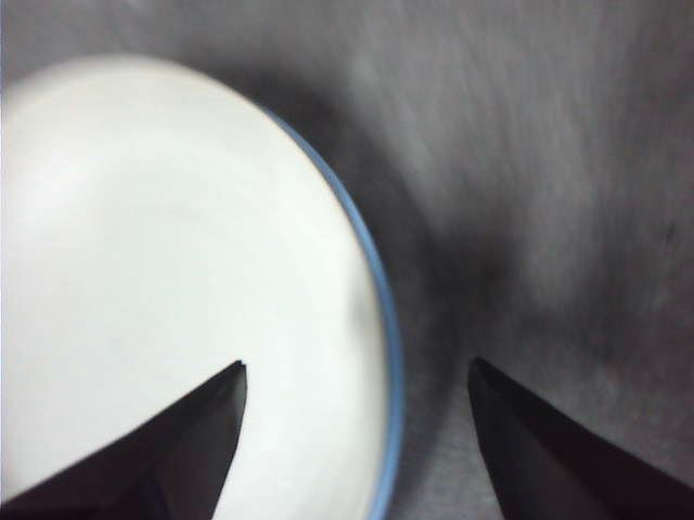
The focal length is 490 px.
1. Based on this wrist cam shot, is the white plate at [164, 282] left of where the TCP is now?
Yes
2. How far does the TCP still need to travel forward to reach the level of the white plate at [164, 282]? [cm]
7.1
